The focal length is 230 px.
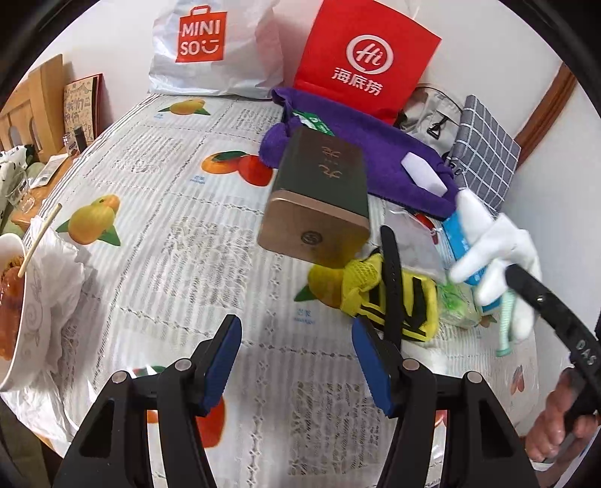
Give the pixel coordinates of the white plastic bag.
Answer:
(214,49)

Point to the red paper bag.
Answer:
[366,53]

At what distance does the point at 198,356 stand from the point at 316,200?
0.12m

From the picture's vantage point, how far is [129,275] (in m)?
0.15

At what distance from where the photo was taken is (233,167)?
0.24 metres

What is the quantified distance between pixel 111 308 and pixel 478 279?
39.5 cm

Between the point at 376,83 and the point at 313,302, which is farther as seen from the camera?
the point at 376,83

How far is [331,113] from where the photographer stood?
35.7cm

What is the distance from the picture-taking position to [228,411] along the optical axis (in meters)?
0.13

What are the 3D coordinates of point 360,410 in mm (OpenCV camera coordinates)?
(50, 118, 149)

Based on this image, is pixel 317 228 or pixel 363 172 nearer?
pixel 317 228

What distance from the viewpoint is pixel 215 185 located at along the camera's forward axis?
21.7cm

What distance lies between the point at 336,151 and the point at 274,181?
78 millimetres

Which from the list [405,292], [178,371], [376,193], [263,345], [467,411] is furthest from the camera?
[376,193]

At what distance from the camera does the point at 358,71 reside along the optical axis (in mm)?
308

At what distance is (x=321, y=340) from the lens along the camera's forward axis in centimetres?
17.0

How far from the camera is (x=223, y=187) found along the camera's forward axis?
21.9 centimetres

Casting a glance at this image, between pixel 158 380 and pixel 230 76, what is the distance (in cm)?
40.4

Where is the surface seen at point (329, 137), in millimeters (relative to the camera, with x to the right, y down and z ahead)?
(33, -124, 208)
